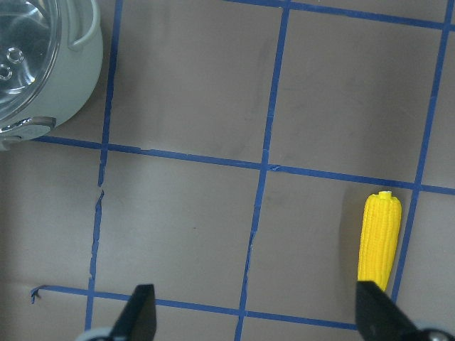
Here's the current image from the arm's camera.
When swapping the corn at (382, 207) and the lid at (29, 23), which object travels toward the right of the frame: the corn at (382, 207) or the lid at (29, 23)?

the lid

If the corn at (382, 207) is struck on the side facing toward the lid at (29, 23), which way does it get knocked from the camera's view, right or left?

right

